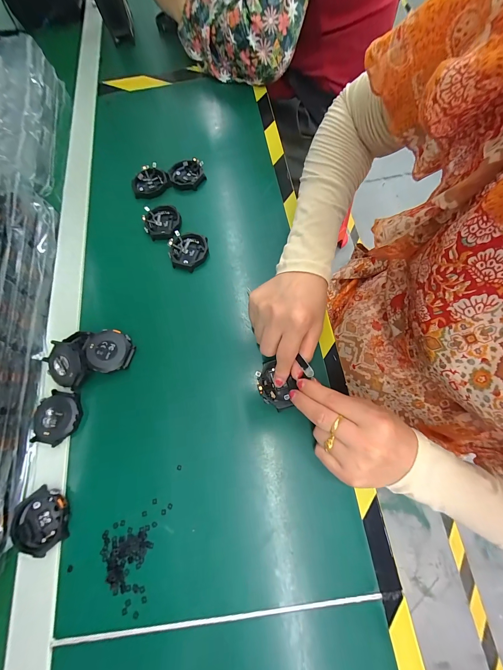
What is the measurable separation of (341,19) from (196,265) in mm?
535

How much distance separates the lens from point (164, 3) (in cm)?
44.3

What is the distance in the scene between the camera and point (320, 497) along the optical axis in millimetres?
241

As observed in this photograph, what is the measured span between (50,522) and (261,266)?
1.148ft

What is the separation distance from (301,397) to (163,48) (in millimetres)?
710

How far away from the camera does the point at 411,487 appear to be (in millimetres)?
224

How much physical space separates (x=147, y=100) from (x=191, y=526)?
655mm

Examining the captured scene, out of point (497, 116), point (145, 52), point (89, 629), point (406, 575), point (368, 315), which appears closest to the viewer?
point (497, 116)

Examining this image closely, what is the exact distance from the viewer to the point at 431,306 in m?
0.22

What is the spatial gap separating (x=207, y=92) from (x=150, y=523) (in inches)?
25.32

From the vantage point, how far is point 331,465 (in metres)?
0.22

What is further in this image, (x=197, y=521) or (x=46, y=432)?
(x=46, y=432)

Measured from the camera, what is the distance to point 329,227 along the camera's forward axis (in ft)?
0.90

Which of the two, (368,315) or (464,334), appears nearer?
(464,334)

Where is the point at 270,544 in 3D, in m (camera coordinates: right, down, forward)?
(0.017, 0.190, 0.231)

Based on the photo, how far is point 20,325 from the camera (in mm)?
300

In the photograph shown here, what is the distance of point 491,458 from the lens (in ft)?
0.83

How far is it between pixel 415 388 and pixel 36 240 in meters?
0.53

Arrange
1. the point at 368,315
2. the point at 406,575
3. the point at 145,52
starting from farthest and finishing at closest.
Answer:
the point at 406,575 > the point at 145,52 > the point at 368,315

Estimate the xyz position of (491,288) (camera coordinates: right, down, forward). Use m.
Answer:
(0.177, -0.034, 0.187)

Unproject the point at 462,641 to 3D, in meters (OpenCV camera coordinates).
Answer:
(0.651, 0.948, 0.785)

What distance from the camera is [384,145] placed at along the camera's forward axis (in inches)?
10.66

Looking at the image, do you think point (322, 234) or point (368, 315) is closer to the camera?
point (322, 234)
